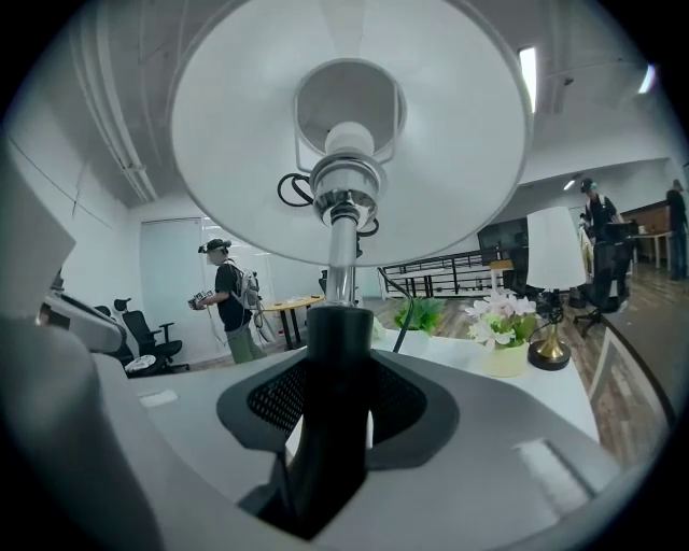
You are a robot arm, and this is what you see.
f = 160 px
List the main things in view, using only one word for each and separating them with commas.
Lamps, flowers, plant, table, chairs, people, backpack, gripper

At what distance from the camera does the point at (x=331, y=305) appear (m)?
0.094 m

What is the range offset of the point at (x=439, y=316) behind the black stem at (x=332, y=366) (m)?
0.367 m

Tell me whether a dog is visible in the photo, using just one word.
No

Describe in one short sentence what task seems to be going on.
The gripper seems to be handling a lamp with a white shade at a white table.

